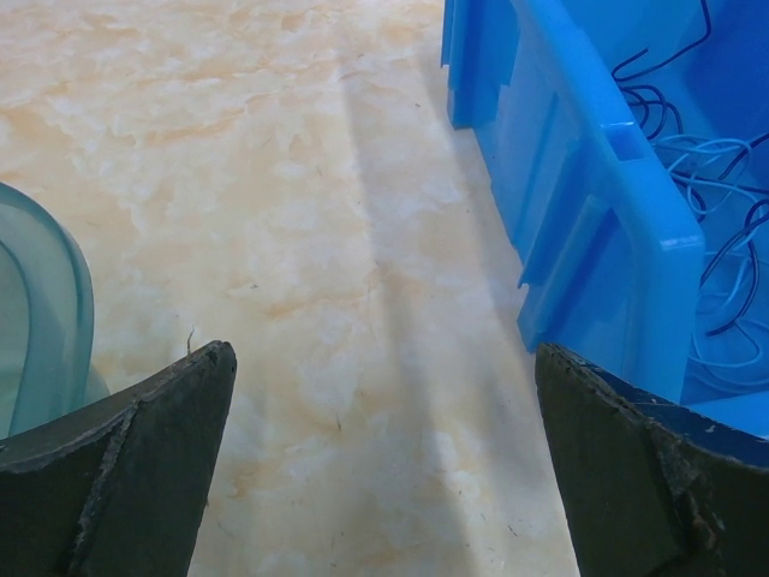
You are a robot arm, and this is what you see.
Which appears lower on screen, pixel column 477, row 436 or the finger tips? Pixel column 477, row 436 is lower in the picture.
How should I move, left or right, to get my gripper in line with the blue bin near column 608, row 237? My answer: right.
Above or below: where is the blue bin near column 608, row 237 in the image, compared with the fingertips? The blue bin near column 608, row 237 appears above the fingertips in the image.
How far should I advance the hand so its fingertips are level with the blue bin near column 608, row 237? About 1.7 cm along the axis.
